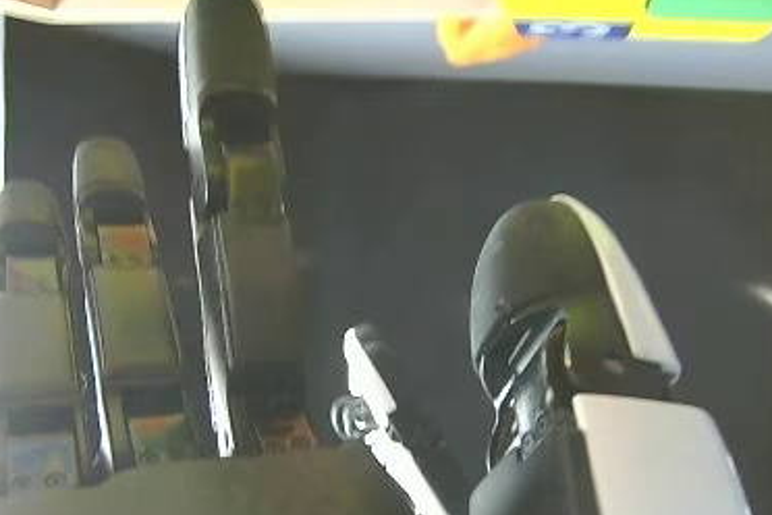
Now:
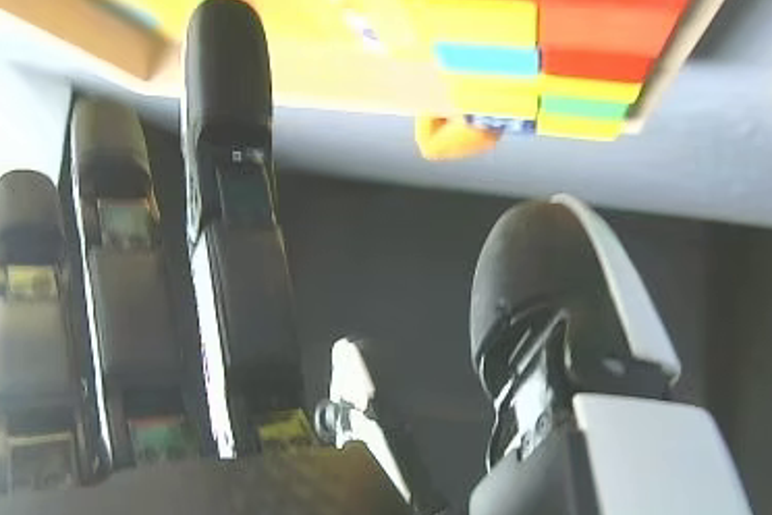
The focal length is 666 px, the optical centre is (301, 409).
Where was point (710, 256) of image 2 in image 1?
out of view
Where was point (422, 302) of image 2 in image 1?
[459, 219]
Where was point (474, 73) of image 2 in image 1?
out of view
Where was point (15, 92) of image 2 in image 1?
out of view
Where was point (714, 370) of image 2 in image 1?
out of view
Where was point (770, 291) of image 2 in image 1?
out of view
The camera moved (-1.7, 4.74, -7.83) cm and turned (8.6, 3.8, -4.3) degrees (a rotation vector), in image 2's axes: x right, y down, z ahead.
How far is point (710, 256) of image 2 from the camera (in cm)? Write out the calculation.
Match in image 1: out of view, so can't triangulate
Estimated depth ≈ 88.7 cm
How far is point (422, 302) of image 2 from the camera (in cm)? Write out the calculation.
Match in image 1: (459, 219)
Lens distortion: small
Corrected for the turn = (459, 219) rotated by (-8.6, -3.8, 4.3) degrees = (419, 335)
Parallax in y = 335 - 302 = 33 px
Pixels from centre = 335 - 409 = -74 px
Depth = (focal length · move down - pixels from centre · move ahead) / parallax = (666 · 4.74 - (-74) · (-7.83)) / 33 = (3156.84 - 579.42) / 33 = 2577.42 / 33 = 78.1 cm
